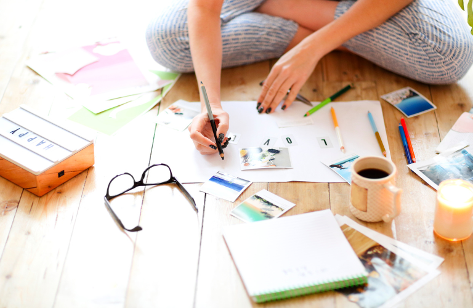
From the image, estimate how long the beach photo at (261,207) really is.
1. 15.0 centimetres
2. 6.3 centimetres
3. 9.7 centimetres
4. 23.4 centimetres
3
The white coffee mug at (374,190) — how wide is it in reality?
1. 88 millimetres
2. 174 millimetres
1
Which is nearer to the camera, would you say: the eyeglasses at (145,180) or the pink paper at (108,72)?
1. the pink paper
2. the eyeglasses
2
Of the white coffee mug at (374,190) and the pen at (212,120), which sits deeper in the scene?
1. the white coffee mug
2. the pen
2
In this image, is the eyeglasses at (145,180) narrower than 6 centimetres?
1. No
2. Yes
1
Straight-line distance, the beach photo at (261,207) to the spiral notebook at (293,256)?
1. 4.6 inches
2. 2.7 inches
1
